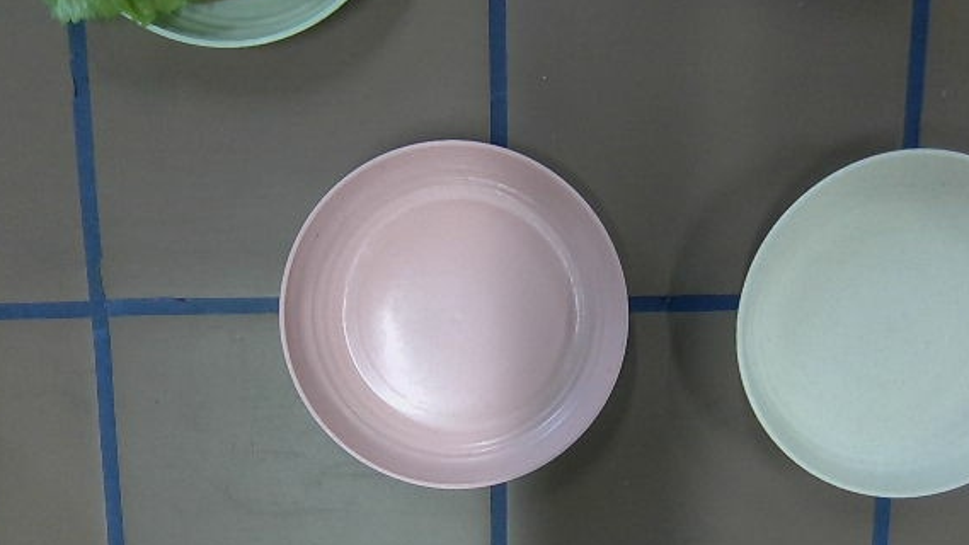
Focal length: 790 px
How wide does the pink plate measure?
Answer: 20.2 cm.
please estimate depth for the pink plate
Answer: 47.8 cm.
